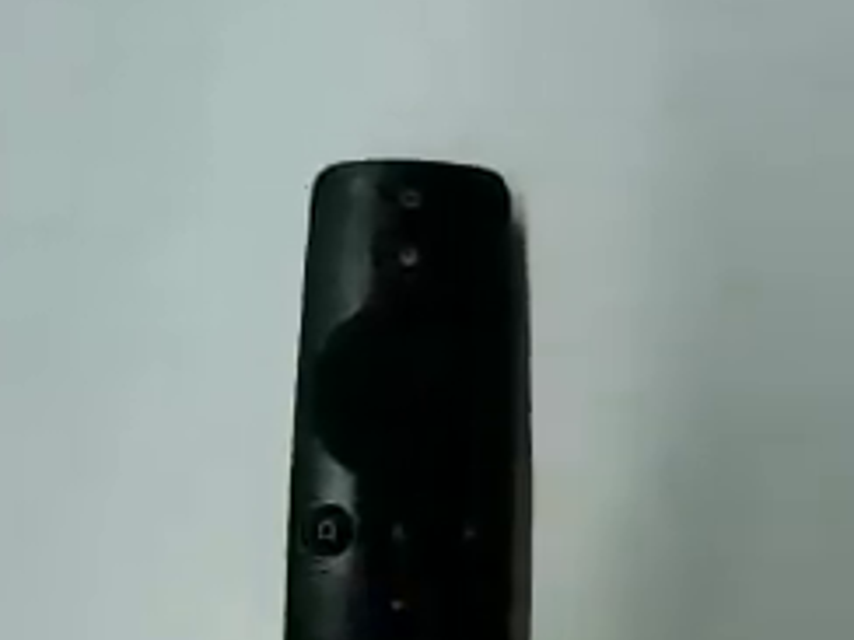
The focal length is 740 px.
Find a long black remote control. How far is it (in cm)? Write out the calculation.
Location: (414, 379)
Endpoints: (287, 567), (514, 578)
Apparent size = sqrt((514 - 287)^2 + (578 - 567)^2) = 227 px
Physical size ≈ 3.7 cm
Depth = focal length * physical size / apparent size = 740 * 3.7 / 227 = 12.1 cm
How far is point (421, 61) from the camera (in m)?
0.16
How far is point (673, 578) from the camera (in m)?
0.13
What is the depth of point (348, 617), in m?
0.11
